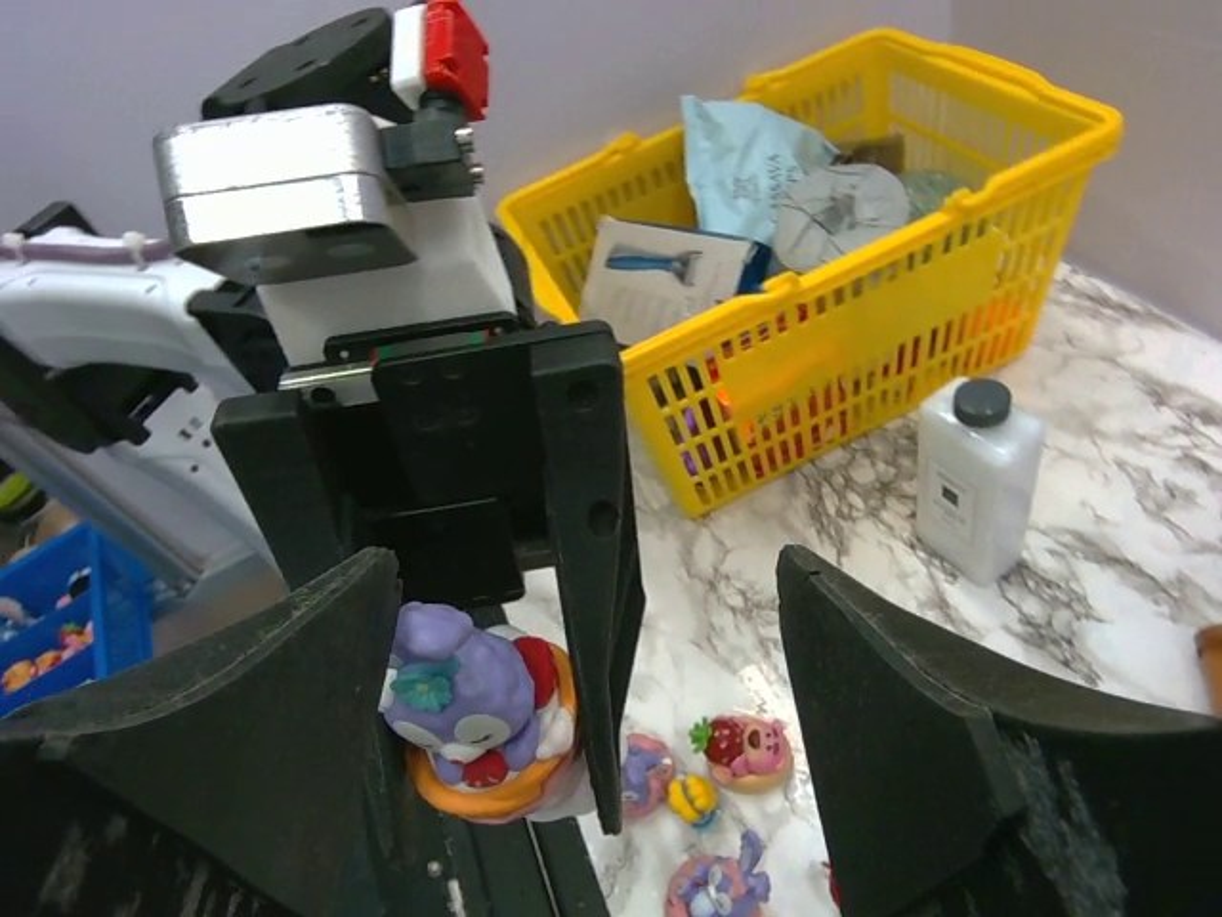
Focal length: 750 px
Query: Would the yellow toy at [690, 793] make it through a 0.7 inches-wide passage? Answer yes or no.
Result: No.
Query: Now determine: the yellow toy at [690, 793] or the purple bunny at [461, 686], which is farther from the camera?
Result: The yellow toy.
